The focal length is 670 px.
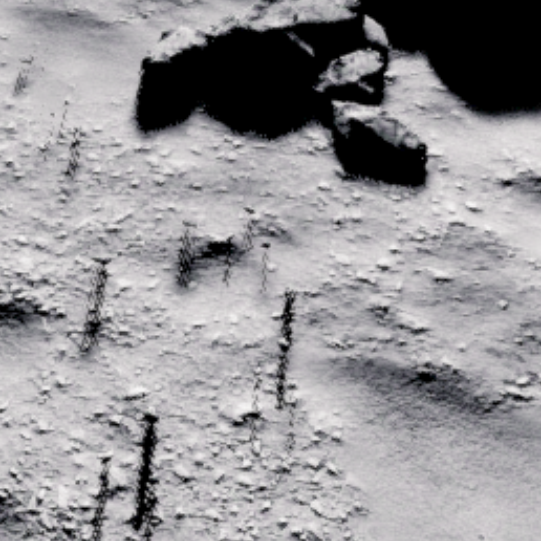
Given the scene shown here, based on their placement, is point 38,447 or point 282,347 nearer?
point 38,447

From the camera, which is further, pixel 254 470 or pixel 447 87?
pixel 447 87

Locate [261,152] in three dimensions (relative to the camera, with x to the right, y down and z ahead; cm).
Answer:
(-10, -84, 483)

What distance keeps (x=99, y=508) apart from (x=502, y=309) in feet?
8.50

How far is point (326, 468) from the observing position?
3.44 meters

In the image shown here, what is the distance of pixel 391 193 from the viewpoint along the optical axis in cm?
476

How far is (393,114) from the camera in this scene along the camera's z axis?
5.34m

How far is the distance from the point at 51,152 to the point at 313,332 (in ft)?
7.23

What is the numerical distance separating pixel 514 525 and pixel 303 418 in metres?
1.06

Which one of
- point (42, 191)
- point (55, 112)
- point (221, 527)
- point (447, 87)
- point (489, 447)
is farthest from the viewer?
point (447, 87)

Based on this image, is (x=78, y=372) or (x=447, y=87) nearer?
(x=78, y=372)

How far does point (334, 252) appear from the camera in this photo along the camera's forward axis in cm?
436

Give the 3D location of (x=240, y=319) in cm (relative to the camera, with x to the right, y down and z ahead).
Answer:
(-21, 28, 392)

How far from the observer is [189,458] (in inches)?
131

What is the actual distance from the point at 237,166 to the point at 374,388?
71.2 inches

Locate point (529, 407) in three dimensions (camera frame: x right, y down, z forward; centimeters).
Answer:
(130, 72, 389)

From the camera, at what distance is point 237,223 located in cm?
438

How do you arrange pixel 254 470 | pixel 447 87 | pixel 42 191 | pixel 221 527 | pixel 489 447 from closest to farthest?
pixel 221 527, pixel 254 470, pixel 489 447, pixel 42 191, pixel 447 87

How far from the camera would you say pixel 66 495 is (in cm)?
309

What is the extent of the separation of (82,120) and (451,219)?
8.64 ft

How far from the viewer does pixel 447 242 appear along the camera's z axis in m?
4.56

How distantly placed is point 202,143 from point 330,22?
161cm

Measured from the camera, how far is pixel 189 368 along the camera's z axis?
3657mm
